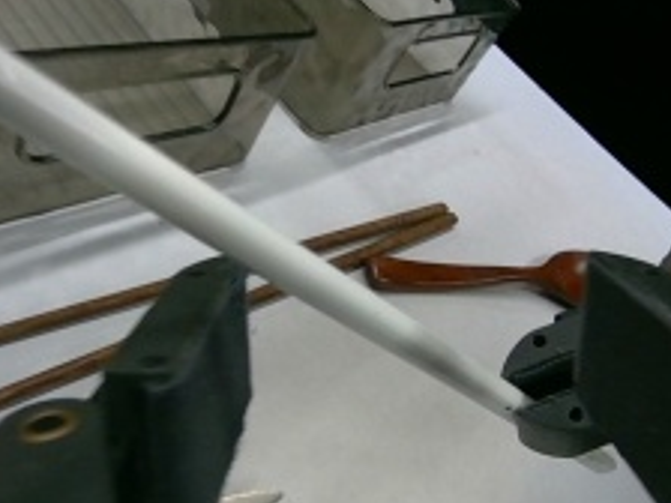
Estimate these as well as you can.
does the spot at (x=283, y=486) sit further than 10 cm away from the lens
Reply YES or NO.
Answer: YES
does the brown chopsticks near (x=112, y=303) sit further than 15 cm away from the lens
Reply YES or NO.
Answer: YES
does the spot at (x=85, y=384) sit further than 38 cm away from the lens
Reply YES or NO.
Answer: NO
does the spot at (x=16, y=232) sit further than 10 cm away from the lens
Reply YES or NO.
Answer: YES
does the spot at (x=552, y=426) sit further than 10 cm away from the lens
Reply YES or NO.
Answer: YES
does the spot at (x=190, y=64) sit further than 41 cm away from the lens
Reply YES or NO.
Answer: NO
